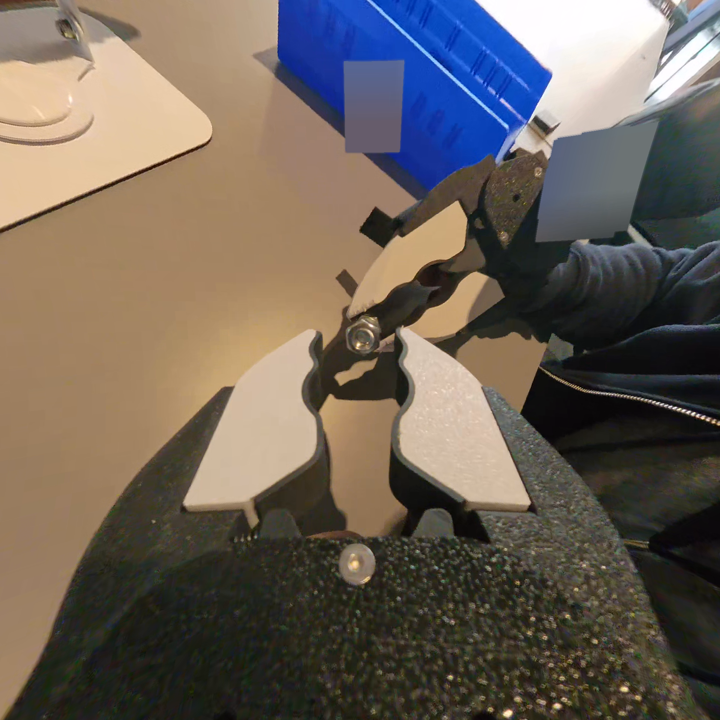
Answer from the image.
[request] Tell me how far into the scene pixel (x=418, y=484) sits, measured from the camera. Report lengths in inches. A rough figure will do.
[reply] Pixel (x=418, y=484) sits about 3 in away.
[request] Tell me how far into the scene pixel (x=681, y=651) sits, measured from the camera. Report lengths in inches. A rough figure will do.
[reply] Pixel (x=681, y=651) sits about 6 in away.
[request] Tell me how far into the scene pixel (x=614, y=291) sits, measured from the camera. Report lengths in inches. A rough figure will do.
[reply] Pixel (x=614, y=291) sits about 12 in away.
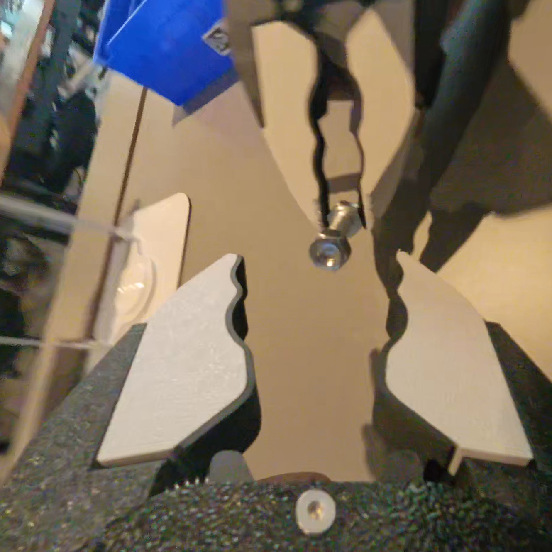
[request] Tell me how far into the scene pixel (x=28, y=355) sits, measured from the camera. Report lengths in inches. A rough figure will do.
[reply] Pixel (x=28, y=355) sits about 105 in away.
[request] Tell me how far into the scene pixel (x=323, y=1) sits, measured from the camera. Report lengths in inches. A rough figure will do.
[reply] Pixel (x=323, y=1) sits about 6 in away.
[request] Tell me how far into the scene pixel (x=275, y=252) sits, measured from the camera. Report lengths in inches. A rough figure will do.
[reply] Pixel (x=275, y=252) sits about 11 in away.
